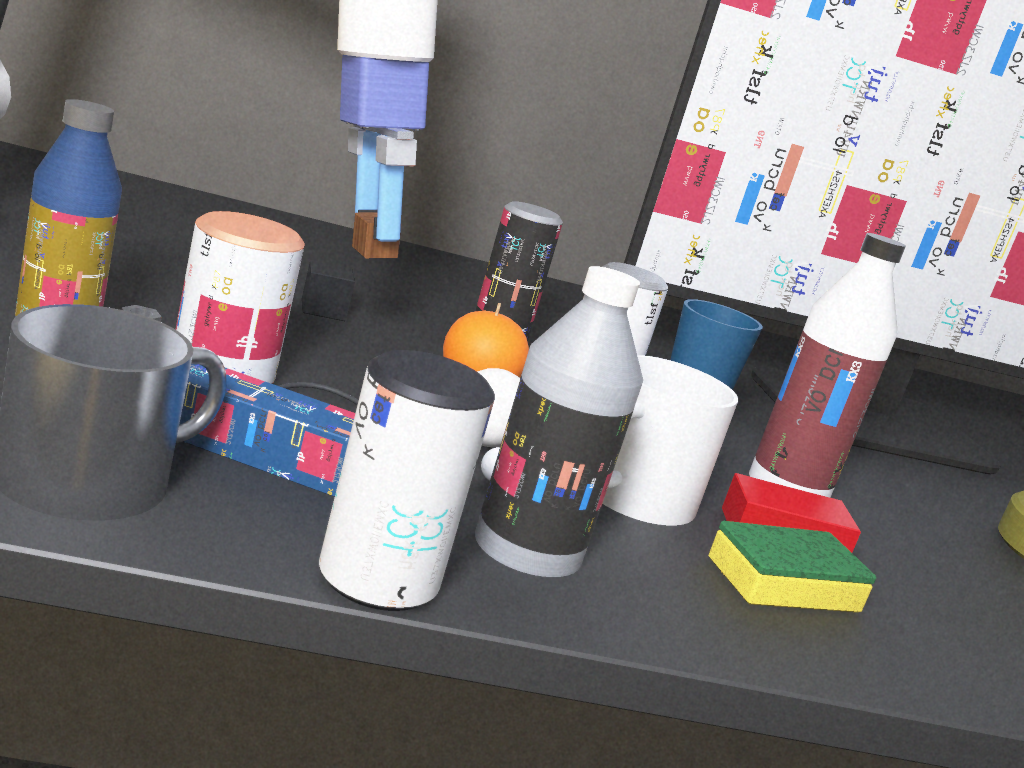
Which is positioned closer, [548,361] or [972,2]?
[548,361]

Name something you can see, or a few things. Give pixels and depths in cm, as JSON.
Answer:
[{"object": "bottle", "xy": [832, 375], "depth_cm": 85.1}]

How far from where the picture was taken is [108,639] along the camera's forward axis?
1478 mm

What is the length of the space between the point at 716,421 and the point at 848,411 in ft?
0.51

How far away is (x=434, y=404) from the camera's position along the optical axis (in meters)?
0.54

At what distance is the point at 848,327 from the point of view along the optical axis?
2.753ft

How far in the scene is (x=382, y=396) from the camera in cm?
54.7

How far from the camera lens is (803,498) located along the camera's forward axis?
2.662 feet

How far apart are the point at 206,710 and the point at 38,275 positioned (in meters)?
0.94

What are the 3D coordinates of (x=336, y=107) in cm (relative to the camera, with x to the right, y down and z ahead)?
(-19.5, -30.7, 126.2)

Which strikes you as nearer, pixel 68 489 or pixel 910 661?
pixel 68 489

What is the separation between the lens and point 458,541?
0.67 meters

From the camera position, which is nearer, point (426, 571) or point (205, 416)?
point (426, 571)

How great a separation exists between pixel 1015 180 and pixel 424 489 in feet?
2.53

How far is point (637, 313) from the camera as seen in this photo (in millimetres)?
848

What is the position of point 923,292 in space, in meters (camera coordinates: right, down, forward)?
(0.399, -0.089, 1.102)

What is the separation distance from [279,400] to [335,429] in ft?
0.14

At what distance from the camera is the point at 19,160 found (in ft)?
3.91
